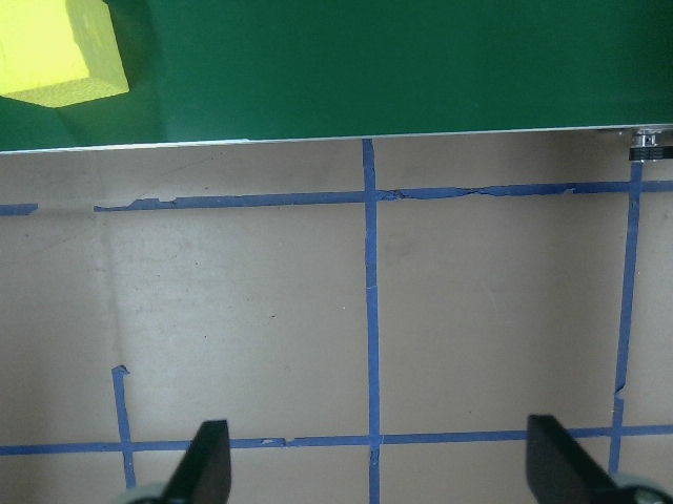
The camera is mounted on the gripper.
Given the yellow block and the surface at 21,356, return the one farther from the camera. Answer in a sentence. Of the yellow block and the surface at 21,356, the more remote from the camera is the surface at 21,356.
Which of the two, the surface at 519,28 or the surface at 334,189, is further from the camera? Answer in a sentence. For the surface at 519,28 versus the surface at 334,189, the deeper object is the surface at 334,189.
